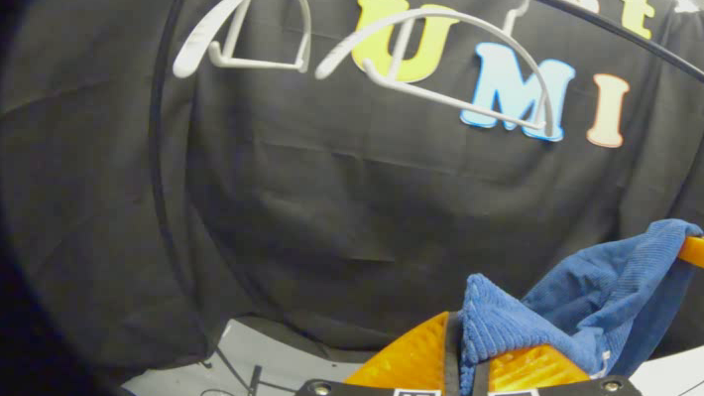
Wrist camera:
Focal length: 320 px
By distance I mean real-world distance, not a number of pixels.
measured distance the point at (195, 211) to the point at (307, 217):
18.2in
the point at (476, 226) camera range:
38.6in
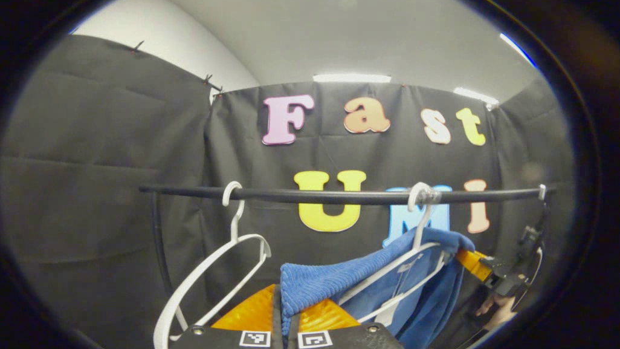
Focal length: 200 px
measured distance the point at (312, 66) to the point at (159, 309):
111.8in
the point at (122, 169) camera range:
19.2in
